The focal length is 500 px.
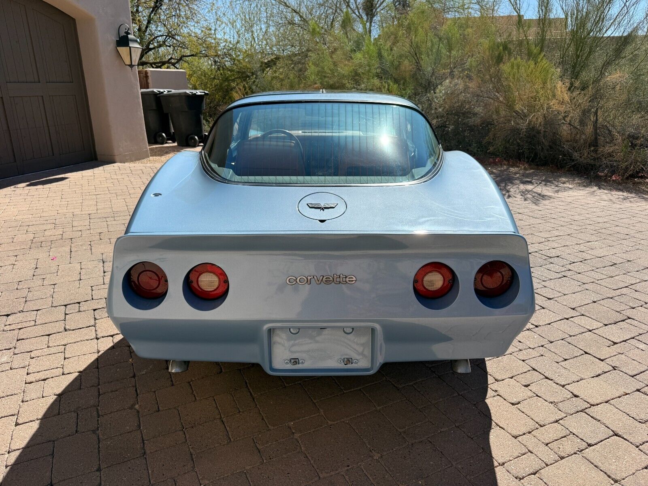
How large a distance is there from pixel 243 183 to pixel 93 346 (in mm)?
1516

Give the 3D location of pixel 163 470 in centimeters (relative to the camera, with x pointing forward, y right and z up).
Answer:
(216, -69, -98)

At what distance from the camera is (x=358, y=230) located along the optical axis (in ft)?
6.81

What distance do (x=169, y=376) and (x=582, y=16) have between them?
976 cm

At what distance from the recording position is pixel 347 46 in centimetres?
1159

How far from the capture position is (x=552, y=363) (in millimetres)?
2971

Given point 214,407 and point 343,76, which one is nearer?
point 214,407

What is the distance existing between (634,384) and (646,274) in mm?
1960

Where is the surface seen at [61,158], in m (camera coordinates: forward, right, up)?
(9.21, -4.81, 1.56)

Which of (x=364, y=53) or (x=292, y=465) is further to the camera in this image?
(x=364, y=53)

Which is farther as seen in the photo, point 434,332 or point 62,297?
point 62,297

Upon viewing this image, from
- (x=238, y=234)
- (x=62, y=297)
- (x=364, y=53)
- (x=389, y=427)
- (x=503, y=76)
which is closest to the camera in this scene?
(x=238, y=234)

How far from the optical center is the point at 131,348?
124 inches

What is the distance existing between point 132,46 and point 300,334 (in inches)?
347

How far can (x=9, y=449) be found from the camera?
7.48 feet

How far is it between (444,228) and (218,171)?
129 cm

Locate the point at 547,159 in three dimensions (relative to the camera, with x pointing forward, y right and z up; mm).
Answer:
(9188, 4096, 1523)

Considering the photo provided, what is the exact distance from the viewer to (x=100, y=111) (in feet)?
31.0

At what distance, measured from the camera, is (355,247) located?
2.04m

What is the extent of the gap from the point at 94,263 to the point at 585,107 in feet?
25.7

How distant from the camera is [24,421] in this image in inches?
97.0

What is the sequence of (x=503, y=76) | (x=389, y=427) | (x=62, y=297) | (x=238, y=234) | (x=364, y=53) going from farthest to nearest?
1. (x=364, y=53)
2. (x=503, y=76)
3. (x=62, y=297)
4. (x=389, y=427)
5. (x=238, y=234)

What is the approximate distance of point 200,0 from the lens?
17.2 metres
